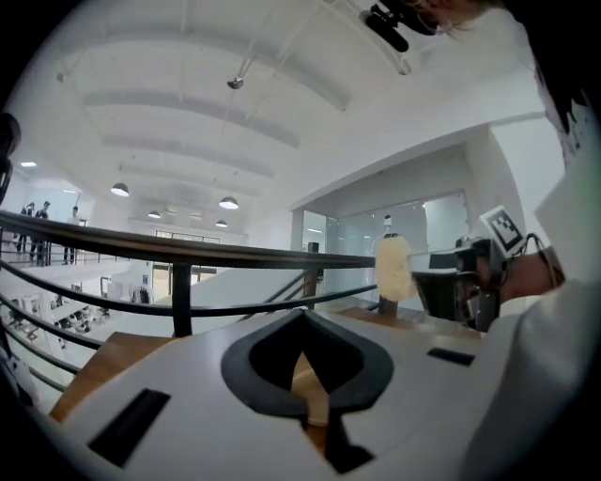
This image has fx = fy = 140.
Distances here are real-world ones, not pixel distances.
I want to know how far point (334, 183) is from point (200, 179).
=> Roughly 5.01 m
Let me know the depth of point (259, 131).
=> Roughly 2.78 m
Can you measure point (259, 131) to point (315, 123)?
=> Roughly 1.28 m
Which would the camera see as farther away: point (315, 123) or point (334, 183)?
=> Point (315, 123)
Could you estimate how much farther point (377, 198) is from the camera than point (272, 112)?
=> Roughly 1.22 m
